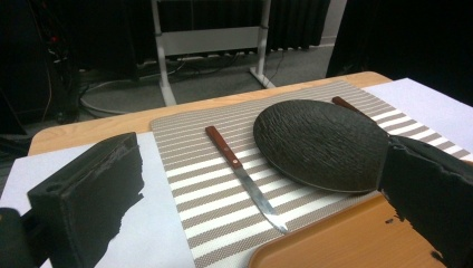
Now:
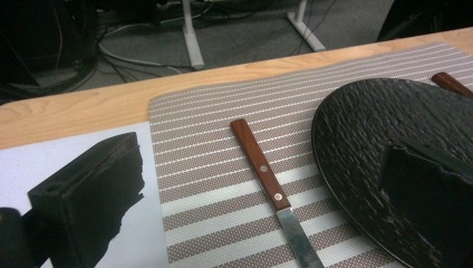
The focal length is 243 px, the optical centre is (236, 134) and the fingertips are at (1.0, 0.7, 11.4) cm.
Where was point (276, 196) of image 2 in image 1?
[234, 161]
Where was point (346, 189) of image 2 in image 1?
[273, 154]
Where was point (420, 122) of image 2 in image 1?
[320, 122]
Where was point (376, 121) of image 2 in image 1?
[294, 122]
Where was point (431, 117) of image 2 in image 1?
[326, 120]
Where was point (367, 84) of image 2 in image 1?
[288, 103]
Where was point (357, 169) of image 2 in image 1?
[281, 146]
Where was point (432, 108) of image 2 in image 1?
[327, 115]
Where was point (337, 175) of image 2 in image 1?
[268, 148]
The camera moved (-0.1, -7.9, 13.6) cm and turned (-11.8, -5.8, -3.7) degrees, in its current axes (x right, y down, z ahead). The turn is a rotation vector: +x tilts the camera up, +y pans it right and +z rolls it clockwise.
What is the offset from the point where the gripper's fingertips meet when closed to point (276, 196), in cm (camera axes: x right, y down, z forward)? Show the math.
Match in image 1: (234, 161)
Lens distortion: small
With the camera's turn undone = (234, 161) rotated by (11.8, 5.8, 3.7) degrees = (259, 111)
Disparity in y = 111 − 196 = -85 px
Pixels from centre = 111 − 134 = -23 px
Depth = (focal length × move down − pixels from centre × move ahead) / disparity = (243 × (-7.9) − (-23) × 13.6) / (-85) = (-1919.7 − (-312.8)) / (-85) = -1606.9 / (-85) = 18.9 cm
Right of the camera = (x − centre x) × depth / focal length = (276 − 236) × 18.9 / 243 = 3.1 cm
Down from the camera = (y − centre y) × depth / focal length = (196 − 134) × 18.9 / 243 = 4.8 cm
Offset = (right, down, depth) − fingertips = (3.1, 4.8, 18.9) − (1.0, 0.7, 11.4) = (2.1, 4.1, 7.5) cm
Between the fingers? no
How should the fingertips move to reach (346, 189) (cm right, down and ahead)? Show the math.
Match in image 1: (273, 154)
Lens distortion: small
With the camera's turn undone = (273, 154) rotated by (11.8, 5.8, 3.7) degrees = (299, 107)
Disparity in y = 107 − 189 = -82 px
Pixels from centre = 107 − 134 = -27 px
Depth = (focal length × move down − pixels from centre × move ahead) / disparity = (243 × (-7.9) − (-27) × 13.6) / (-82) = (-1919.7 − (-367.2)) / (-82) = -1552.5 / (-82) = 18.9 cm
Right of the camera = (x − centre x) × depth / focal length = (346 − 236) × 18.9 / 243 = 8.6 cm
Down from the camera = (y − centre y) × depth / focal length = (189 − 134) × 18.9 / 243 = 4.3 cm
Offset = (right, down, depth) − fingertips = (8.6, 4.3, 18.9) − (1.0, 0.7, 11.4) = (7.6, 3.6, 7.5) cm
Between the fingers? no
